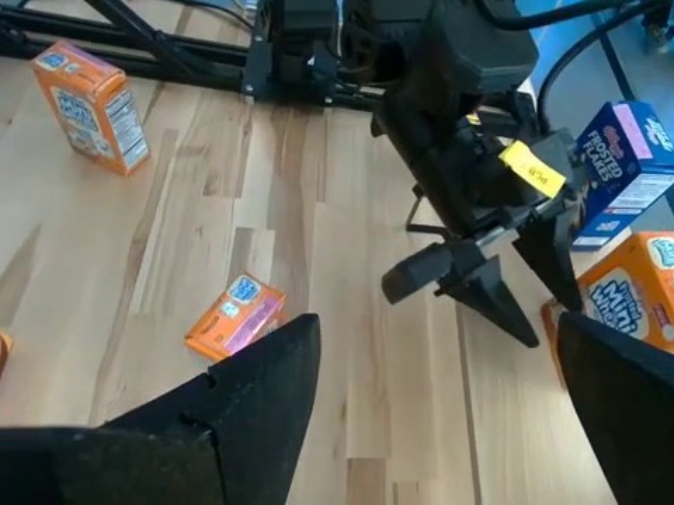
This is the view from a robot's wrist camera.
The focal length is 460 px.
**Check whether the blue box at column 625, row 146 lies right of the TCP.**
yep

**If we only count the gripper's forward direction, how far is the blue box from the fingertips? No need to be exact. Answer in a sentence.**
Looking down the gripper's axis, the fingertips are behind the blue box by 25 cm.

